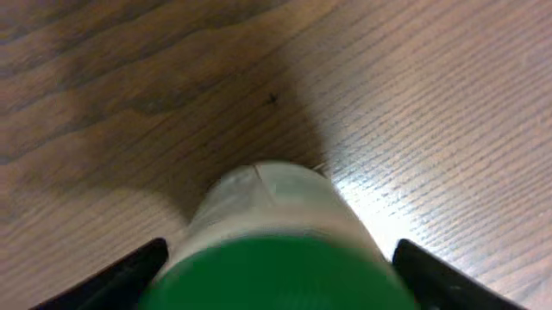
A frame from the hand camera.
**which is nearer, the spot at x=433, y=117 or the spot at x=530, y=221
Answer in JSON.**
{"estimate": "spot at x=433, y=117"}

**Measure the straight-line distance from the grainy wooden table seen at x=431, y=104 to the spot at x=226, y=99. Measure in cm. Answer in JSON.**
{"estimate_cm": 8.7}

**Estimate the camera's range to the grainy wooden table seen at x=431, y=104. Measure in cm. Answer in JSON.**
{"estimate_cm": 12.0}

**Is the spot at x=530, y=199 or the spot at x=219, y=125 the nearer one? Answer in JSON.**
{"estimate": "spot at x=219, y=125"}

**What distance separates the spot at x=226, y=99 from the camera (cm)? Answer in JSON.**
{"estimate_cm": 11.1}

